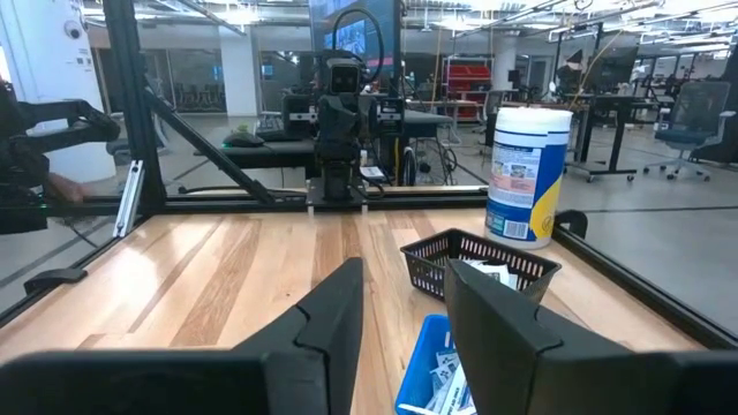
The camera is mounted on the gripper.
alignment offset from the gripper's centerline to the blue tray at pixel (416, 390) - right 21 millimetres and down 152 millimetres
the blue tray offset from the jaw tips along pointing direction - 101 millimetres
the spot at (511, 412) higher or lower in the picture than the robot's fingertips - lower
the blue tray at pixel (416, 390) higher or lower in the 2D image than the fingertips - lower
